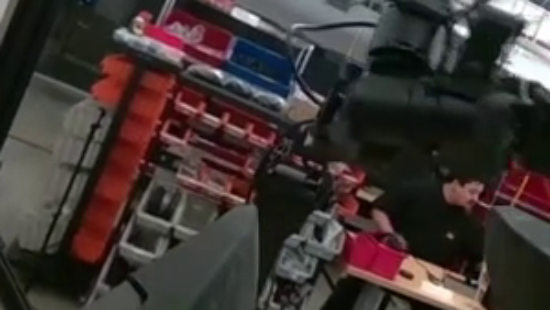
Which is closer to where the photo was taken from, the spot at pixel (90, 118) or the spot at pixel (539, 279)? Use a full sentence. Between the spot at pixel (539, 279) and the spot at pixel (90, 118), the nearer to the camera turns out to be the spot at pixel (539, 279).
State how much farther from the camera the spot at pixel (24, 235) is than the spot at pixel (54, 15). Report lengths in m. Use a full sentence. Compared with the spot at pixel (54, 15), the spot at pixel (24, 235) is farther from the lens by 2.08 meters.
I need to know: is the spot at pixel (237, 61) nearer the camera than the spot at pixel (101, 180) is? Yes or no? No.
How far into the scene is the spot at pixel (191, 272), counting from the camera? Report lengths in m. Use a full sentence. The camera's distance to the spot at pixel (191, 272) comes out to 0.08 meters.
